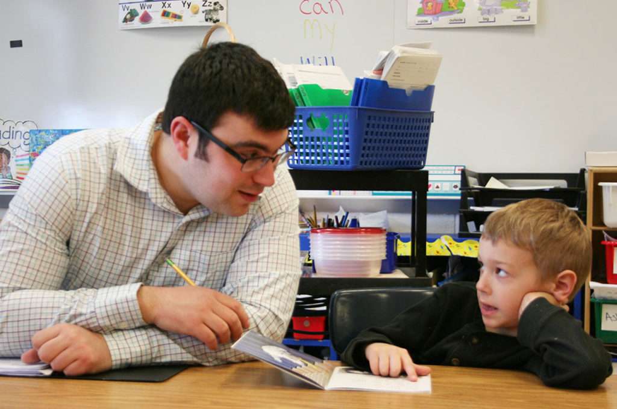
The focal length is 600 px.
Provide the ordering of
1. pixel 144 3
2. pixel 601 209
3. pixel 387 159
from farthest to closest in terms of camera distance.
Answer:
pixel 144 3 → pixel 601 209 → pixel 387 159

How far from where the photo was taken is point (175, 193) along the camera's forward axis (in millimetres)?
1154

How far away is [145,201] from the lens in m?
1.14

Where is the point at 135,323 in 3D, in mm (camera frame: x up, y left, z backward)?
(-201, 292, -1004)

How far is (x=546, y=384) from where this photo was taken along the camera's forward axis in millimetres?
930

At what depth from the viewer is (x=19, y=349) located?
101 cm

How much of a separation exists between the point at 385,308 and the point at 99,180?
64 centimetres

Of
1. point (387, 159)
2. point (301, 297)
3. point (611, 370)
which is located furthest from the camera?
point (301, 297)

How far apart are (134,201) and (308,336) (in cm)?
145

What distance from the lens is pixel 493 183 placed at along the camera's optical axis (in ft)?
10.3

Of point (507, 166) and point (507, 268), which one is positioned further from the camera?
point (507, 166)

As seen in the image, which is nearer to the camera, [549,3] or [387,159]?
[387,159]

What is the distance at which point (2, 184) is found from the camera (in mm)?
3748

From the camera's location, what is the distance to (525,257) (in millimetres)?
1114

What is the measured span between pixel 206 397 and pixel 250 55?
59 cm

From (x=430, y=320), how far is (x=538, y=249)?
10.4 inches

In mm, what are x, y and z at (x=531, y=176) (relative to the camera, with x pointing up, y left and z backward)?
(150, -1199, -3203)

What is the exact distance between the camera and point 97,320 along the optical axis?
3.23ft

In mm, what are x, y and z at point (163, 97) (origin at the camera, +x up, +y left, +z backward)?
(653, 880, -3621)

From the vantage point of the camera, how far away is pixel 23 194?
104 cm

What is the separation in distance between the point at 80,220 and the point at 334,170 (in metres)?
0.74

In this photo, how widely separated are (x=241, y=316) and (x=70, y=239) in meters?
0.36
